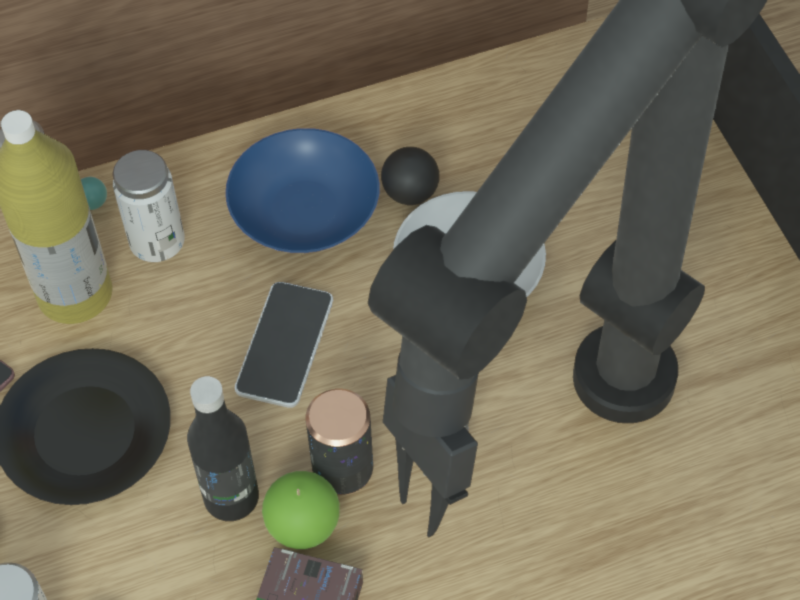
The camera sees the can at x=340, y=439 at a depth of 1.6 meters.
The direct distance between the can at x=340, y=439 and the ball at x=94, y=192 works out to 0.5 meters.
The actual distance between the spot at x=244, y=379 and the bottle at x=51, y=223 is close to 0.3 meters.
